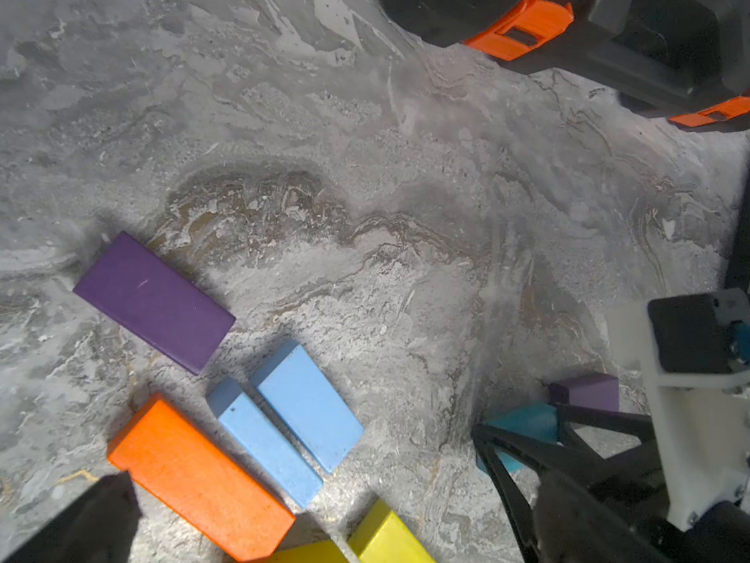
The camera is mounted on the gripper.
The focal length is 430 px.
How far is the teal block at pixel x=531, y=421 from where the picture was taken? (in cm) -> 27.9 cm
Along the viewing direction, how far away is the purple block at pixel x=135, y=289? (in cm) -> 17.4 cm
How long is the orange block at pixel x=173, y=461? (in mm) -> 89 mm
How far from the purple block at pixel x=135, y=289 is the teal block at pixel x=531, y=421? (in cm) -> 25.1 cm
